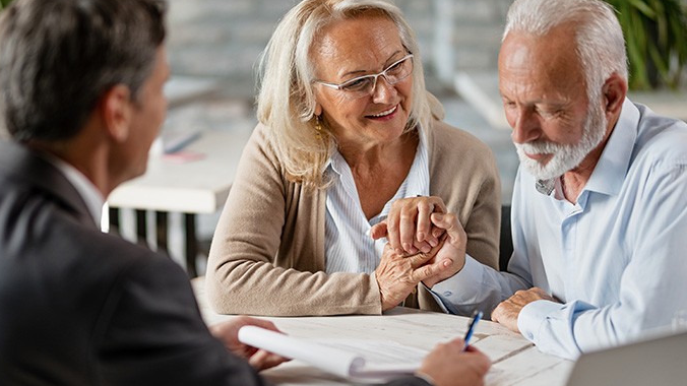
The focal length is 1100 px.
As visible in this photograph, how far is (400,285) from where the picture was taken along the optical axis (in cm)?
195

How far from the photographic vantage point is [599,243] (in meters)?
1.86

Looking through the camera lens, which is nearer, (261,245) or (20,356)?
(20,356)

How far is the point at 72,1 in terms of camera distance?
1241 millimetres

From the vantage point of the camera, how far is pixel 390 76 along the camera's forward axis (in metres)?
2.16

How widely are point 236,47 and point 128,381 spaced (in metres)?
3.60

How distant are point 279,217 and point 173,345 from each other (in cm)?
92

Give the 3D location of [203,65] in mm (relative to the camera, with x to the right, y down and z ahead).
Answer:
(-600, -548, 4720)

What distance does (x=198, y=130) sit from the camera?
3.76 meters

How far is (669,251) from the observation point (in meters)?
1.70

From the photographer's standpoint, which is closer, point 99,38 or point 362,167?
point 99,38

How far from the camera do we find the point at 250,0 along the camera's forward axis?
4626 millimetres

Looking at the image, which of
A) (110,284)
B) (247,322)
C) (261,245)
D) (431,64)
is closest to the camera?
(110,284)

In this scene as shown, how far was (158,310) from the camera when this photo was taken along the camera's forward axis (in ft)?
3.98

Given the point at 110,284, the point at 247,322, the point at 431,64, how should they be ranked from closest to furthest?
the point at 110,284
the point at 247,322
the point at 431,64

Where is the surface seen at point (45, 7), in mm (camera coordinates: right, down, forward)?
(-336, -209, 1238)

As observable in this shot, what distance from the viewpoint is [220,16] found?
4.67m

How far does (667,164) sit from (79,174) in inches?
37.2

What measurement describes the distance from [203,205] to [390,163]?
0.84m

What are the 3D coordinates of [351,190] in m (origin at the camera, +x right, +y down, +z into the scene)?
(0.02, -0.01, 2.18)

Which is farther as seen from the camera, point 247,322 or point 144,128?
point 247,322

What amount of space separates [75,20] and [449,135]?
1163mm

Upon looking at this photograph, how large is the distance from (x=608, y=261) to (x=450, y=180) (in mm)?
441
